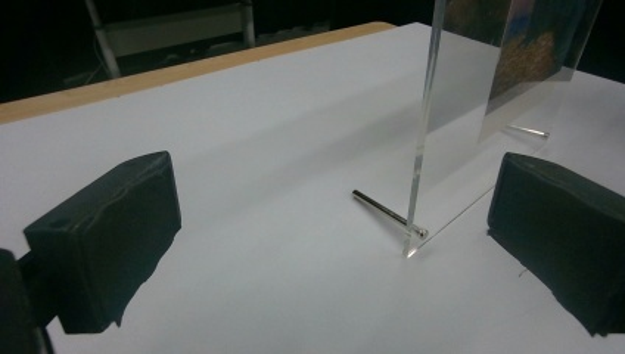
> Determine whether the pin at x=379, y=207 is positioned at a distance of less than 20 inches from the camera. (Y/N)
Y
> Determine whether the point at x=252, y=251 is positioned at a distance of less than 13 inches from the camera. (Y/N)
Y
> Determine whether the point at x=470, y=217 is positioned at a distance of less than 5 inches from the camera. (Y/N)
N
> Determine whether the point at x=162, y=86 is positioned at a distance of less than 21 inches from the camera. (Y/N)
Y
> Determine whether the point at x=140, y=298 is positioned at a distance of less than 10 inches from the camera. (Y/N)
Y
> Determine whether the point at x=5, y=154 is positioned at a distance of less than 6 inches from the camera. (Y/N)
N
